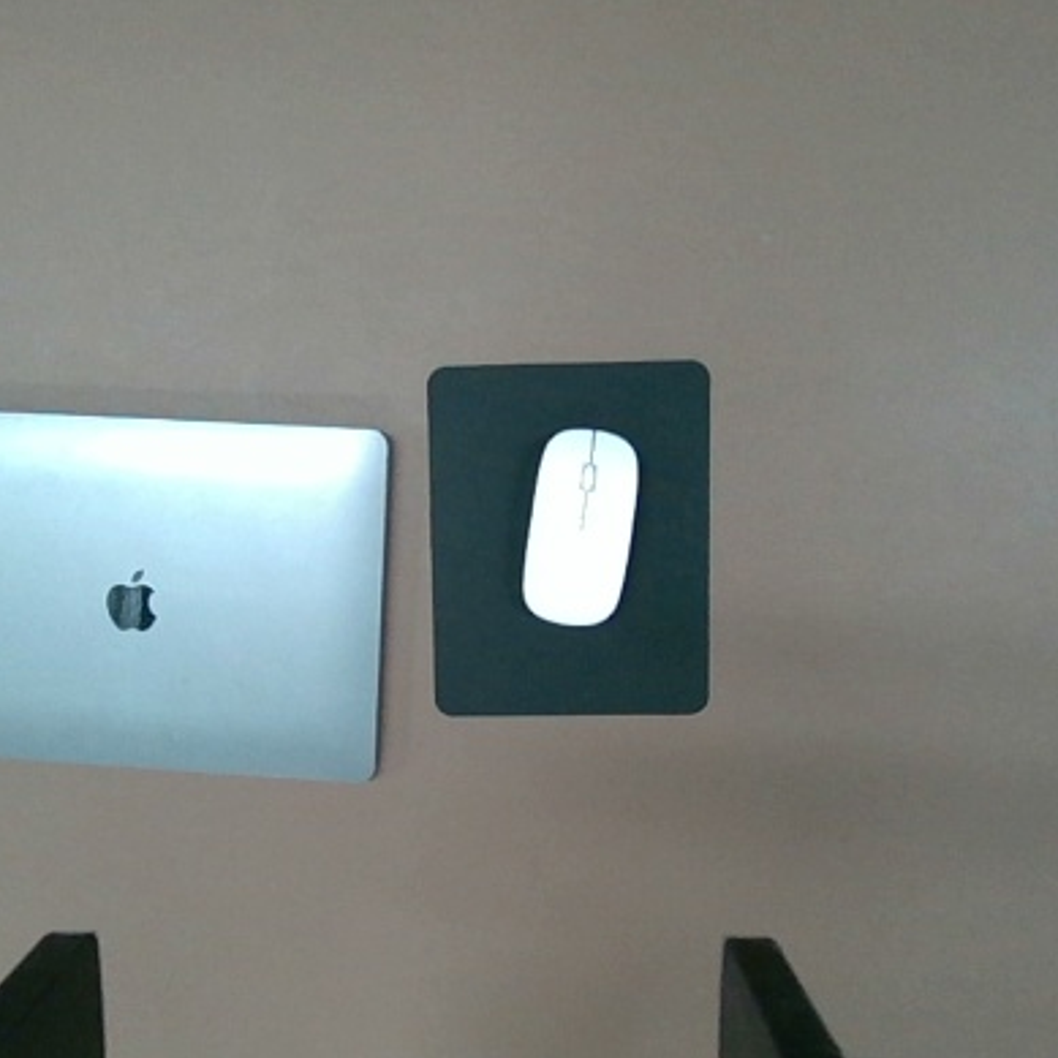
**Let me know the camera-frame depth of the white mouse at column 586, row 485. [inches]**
23.5 in or so.

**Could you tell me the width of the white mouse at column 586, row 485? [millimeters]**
Probably around 56 mm.

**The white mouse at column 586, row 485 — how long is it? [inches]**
About 4.4 in.

